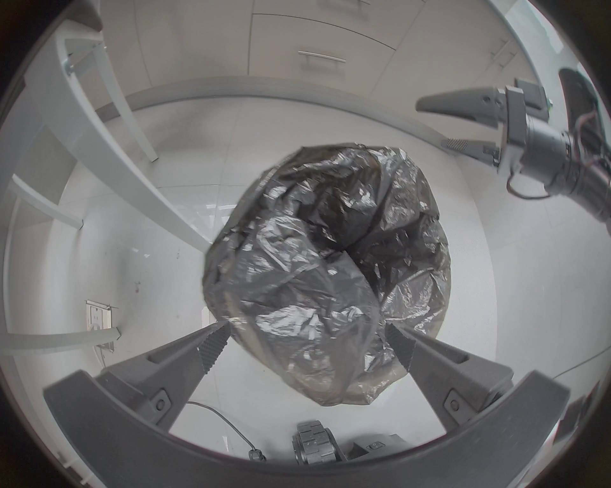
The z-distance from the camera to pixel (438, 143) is 27.1 inches.
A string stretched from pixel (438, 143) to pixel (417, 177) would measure 38.7 inches.
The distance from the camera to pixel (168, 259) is 12.0 inches.
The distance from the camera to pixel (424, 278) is 5.8 inches.
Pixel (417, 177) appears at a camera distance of 5.9 inches.
